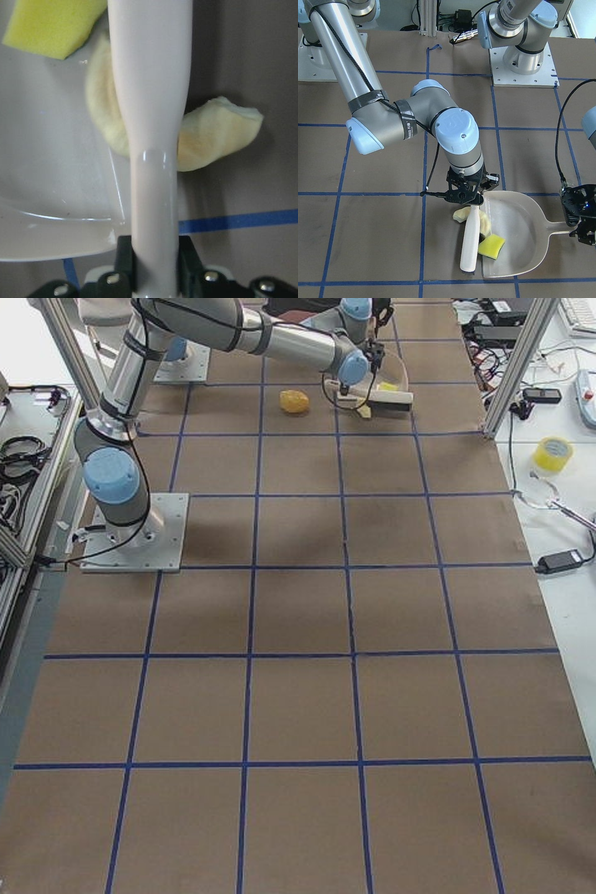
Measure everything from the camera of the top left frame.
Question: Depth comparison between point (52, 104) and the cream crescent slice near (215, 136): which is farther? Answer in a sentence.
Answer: Out of point (52, 104) and the cream crescent slice near (215, 136), the one further from the camera is point (52, 104).

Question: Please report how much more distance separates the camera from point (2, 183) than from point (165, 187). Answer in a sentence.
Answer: The front-to-back separation from point (165, 187) back to point (2, 183) is 8.3 centimetres.

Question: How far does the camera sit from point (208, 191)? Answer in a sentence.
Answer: In this image, the depth of point (208, 191) is roughly 19.9 centimetres.

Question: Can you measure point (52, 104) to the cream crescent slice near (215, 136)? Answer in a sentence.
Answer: The real-world distance between point (52, 104) and the cream crescent slice near (215, 136) is approximately 11.4 centimetres.

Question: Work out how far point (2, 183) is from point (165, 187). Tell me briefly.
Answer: Straight-line distance, point (2, 183) to point (165, 187): 15.0 centimetres.

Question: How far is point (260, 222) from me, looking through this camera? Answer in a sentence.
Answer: Point (260, 222) sits 19.6 centimetres from the camera.

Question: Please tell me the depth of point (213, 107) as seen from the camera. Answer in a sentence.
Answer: Seen from the camera, point (213, 107) lies at a depth of 17.5 centimetres.

